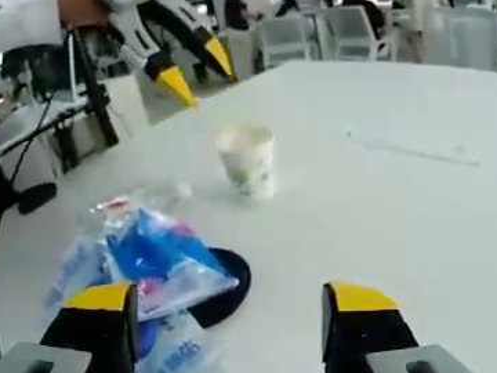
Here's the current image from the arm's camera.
The estimated width of the paper cup is 0.062 metres.
The image puts the paper cup at a depth of 0.351 metres.
The estimated length of the paper cup is 0.093 metres.
